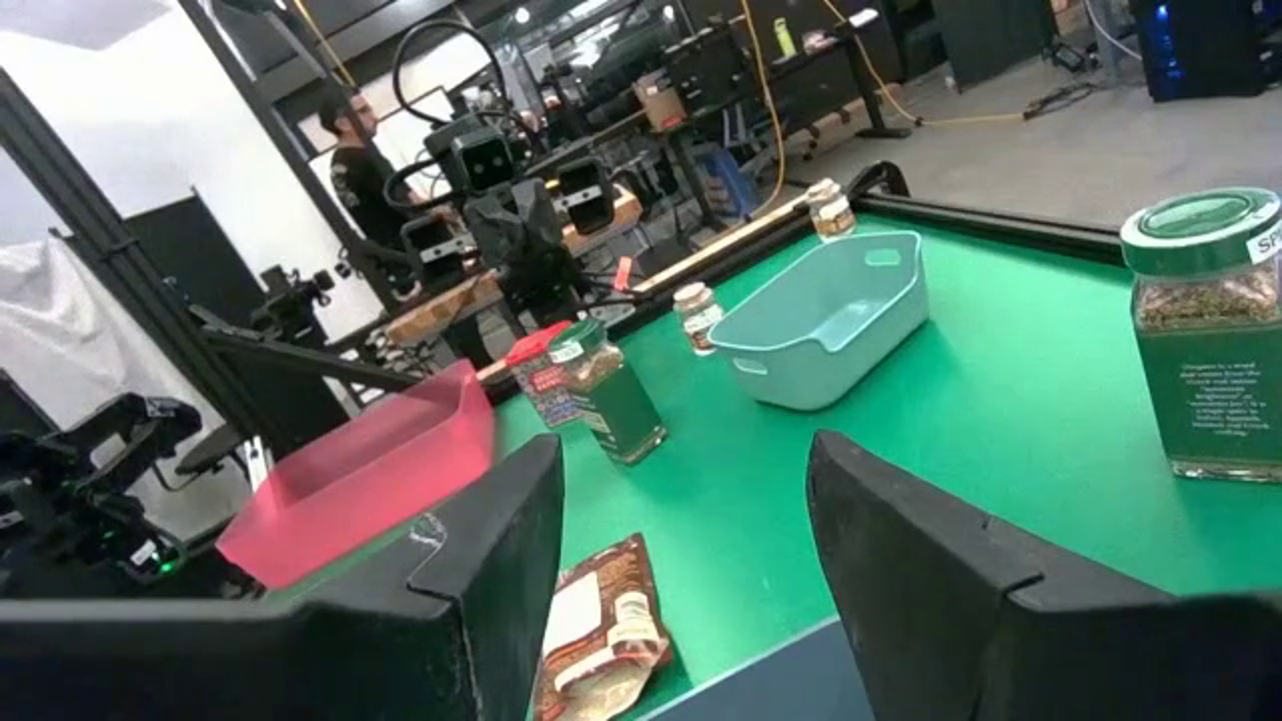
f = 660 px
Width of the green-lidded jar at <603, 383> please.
0.047 meters, roughly.
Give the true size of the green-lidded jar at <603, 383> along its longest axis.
Around 0.112 meters long.
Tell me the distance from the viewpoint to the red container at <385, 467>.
It's roughly 0.582 meters from the lens.
